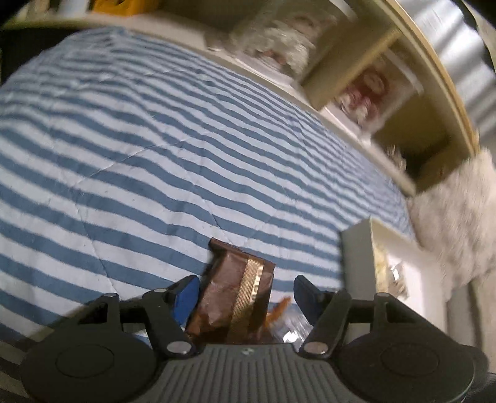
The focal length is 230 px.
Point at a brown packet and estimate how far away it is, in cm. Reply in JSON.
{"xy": [229, 314], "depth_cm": 13.2}
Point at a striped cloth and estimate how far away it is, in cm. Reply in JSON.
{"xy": [136, 150], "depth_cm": 16.9}
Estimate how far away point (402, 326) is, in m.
0.06
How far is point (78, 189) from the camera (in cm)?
13.2
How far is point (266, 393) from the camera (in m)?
0.04
